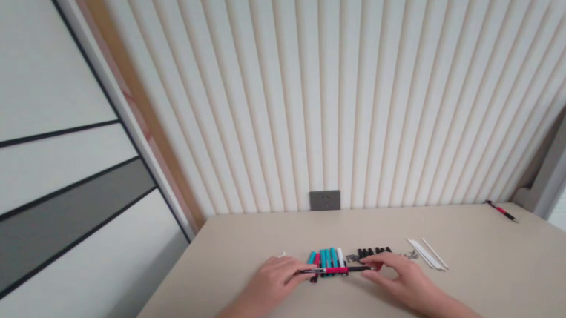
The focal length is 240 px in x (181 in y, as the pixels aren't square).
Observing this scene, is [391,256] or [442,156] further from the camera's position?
[442,156]

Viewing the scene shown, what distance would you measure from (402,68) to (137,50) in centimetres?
50.2

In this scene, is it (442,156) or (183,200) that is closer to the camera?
(442,156)

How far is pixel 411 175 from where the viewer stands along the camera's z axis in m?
0.608

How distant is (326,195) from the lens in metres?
0.647

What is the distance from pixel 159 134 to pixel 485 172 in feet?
2.822

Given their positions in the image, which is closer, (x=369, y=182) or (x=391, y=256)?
(x=391, y=256)

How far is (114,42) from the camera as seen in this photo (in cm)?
51.1

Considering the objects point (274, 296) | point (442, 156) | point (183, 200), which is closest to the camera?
point (274, 296)

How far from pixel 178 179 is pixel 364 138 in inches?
19.51

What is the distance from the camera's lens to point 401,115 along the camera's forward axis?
1.747 feet

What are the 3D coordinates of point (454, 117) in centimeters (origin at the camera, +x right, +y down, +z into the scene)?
(40.9, -13.6, 52.0)

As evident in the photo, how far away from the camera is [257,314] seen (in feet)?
1.050

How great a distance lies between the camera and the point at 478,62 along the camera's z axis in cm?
46.6

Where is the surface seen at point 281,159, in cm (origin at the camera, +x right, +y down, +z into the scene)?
(-0.2, 0.5, 60.9)

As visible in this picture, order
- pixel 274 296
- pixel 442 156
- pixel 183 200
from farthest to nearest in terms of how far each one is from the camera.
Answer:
pixel 183 200, pixel 442 156, pixel 274 296

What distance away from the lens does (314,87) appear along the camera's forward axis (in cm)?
52.0

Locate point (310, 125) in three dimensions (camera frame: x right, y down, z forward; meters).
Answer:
(0.066, -0.101, 0.560)

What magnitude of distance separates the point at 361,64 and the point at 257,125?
275 millimetres

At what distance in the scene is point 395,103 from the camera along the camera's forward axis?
52.0 centimetres

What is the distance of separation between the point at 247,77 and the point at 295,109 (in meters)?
0.120

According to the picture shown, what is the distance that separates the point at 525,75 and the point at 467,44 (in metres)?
0.175

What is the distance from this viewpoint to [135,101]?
0.565m
